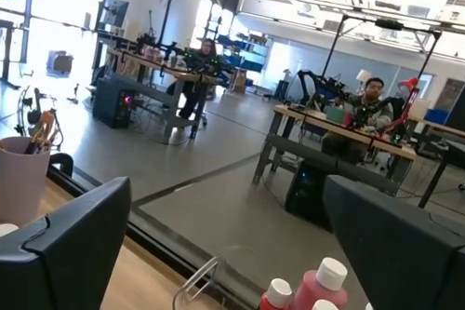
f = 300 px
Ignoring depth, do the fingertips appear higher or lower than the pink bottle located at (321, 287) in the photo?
Higher.

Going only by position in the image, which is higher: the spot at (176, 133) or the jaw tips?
The spot at (176, 133).

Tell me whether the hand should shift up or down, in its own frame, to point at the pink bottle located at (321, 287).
Down.

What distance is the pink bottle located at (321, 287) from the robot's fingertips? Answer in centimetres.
Approx. 27.7 cm.

